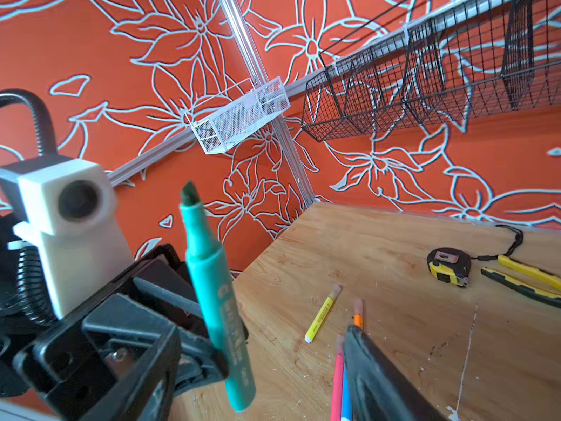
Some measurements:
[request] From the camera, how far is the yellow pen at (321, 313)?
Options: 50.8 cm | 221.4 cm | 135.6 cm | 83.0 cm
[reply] 50.8 cm
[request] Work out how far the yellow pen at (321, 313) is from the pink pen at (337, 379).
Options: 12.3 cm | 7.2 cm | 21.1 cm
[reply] 12.3 cm
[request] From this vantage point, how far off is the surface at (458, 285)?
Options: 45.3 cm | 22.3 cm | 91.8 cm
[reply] 45.3 cm
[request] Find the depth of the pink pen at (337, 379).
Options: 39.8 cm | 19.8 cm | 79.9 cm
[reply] 39.8 cm
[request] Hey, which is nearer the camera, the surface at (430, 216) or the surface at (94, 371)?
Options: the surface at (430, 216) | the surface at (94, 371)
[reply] the surface at (94, 371)
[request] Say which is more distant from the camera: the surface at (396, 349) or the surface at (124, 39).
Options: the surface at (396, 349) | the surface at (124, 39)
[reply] the surface at (124, 39)
